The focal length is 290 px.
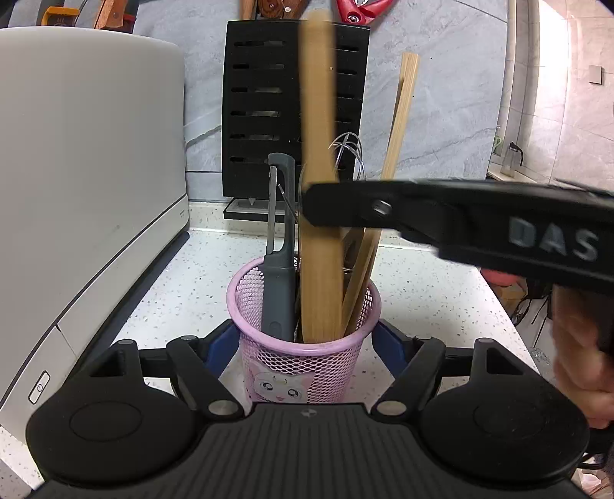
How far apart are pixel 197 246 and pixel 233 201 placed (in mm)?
80

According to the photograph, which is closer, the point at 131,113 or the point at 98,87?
the point at 98,87

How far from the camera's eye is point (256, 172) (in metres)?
0.331

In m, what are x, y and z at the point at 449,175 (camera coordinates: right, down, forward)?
(0.204, -0.118, 0.369)

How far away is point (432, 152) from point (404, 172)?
0.050 meters

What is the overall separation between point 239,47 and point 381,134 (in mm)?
211

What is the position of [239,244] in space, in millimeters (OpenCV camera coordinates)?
(-95, -16, 388)

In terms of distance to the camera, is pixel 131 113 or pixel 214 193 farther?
pixel 214 193

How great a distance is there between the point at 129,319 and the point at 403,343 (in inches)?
10.25

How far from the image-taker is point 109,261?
0.221m

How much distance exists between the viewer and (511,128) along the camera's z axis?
1194 mm

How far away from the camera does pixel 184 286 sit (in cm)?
30.2

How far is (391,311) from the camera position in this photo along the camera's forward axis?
0.296 meters

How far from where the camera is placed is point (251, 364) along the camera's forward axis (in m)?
0.148

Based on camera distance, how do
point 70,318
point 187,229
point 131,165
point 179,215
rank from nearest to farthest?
point 70,318 < point 131,165 < point 179,215 < point 187,229

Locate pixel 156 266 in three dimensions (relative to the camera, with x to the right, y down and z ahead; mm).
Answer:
(-190, 13, 325)

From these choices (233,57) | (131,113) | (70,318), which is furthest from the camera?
(233,57)

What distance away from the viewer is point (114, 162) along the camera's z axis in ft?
0.672

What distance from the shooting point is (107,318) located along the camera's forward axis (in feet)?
0.726

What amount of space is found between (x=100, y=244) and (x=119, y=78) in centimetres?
15.0

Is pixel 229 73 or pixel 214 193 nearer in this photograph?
pixel 229 73

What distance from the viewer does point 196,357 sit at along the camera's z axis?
0.282 ft
